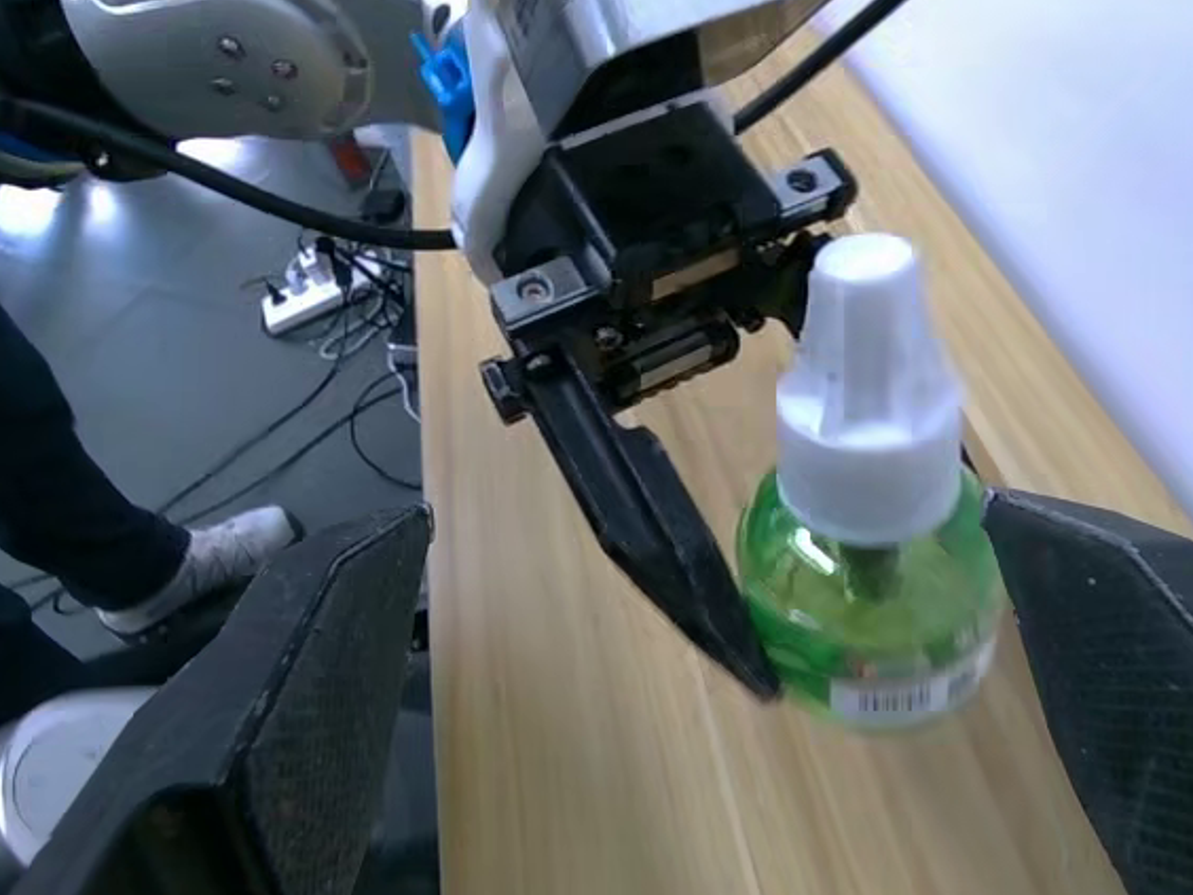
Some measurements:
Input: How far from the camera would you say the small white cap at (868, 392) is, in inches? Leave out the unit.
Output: 4.4
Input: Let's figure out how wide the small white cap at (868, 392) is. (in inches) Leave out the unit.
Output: 1.1
